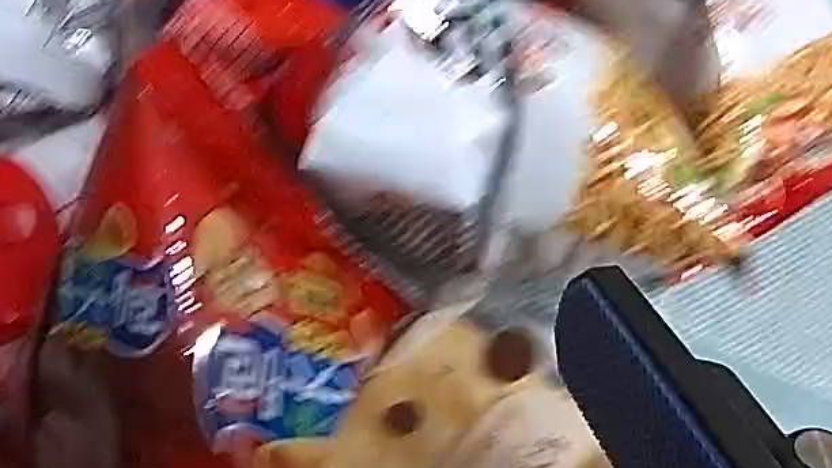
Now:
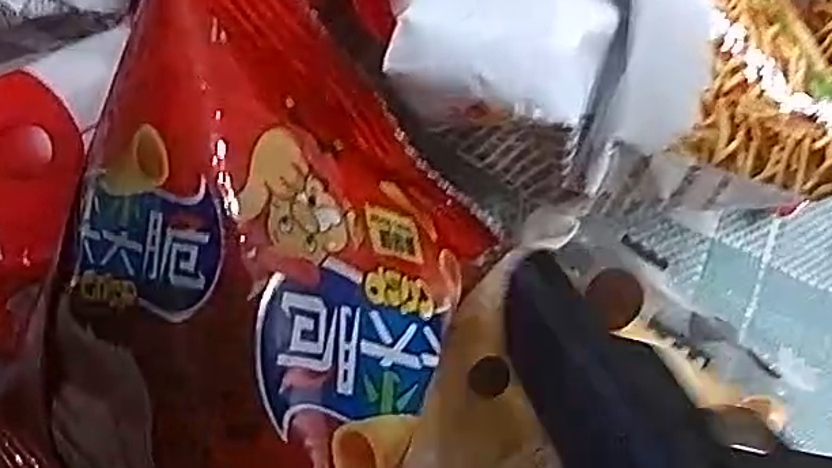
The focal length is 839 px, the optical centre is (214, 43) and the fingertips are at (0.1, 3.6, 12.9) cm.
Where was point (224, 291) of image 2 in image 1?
[174, 335]
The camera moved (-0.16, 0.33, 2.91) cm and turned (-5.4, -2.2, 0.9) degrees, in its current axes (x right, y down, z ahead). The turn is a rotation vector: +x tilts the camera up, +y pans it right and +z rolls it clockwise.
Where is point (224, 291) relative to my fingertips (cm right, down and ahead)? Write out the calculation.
Match in image 1: (174, 335)
Lens distortion: too large to triangulate
Depth ~ 9.3 cm
Right of the camera = (x - centre x) * depth / focal length = (224 - 214) * 9.3 / 839 = 0.1 cm
Down from the camera = (y - centre y) * depth / focal length = (291 - 43) * 9.3 / 839 = 2.7 cm
From the fingertips = (right, down, depth) - fingertips = (0.1, 2.7, 9.3) - (0.1, 3.6, 12.9) = (0.0, -0.9, -3.6) cm
Between the fingers? maybe
